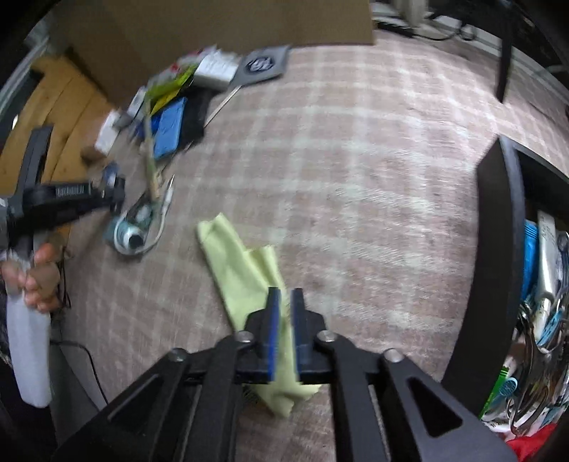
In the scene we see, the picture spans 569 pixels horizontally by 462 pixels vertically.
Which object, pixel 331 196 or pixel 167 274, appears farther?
pixel 167 274

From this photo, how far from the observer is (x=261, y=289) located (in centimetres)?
15.7

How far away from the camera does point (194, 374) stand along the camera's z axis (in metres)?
0.06

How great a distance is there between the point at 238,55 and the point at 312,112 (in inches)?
7.10

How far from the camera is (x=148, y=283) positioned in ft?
0.66

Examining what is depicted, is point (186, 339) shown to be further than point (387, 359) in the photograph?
Yes

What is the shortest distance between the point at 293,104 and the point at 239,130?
6.2cm

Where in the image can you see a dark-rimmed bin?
(497, 249)

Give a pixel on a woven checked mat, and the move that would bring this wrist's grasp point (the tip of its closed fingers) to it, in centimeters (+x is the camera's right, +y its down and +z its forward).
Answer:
[356,177], offset (5.4, -8.2, 3.1)

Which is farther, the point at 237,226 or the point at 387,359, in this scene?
the point at 237,226

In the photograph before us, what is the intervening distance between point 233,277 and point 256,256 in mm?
25

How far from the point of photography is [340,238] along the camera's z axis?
15.4 cm

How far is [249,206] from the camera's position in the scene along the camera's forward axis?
7.13 inches

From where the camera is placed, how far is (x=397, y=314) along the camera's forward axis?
0.13 m

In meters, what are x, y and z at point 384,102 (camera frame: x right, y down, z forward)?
(0.095, -0.127, 0.166)

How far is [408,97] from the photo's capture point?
16.0cm

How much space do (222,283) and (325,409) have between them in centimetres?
13.1

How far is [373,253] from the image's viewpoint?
0.14 m

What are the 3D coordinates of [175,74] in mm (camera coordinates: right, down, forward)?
(-180, -264, 254)
